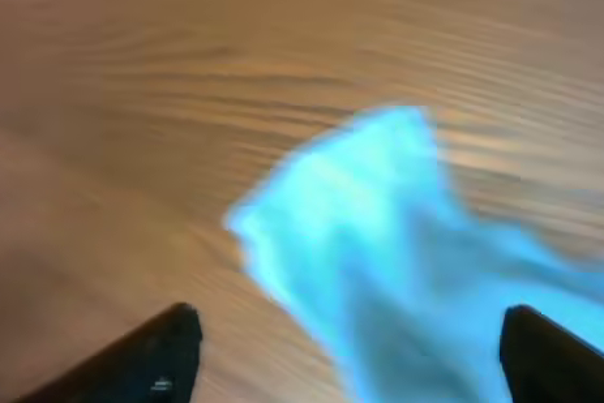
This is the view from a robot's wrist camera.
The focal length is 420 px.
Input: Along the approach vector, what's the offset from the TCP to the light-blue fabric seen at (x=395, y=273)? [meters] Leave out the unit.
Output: 0.119
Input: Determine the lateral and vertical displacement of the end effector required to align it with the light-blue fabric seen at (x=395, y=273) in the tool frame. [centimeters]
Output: right 2.5, then down 7.8
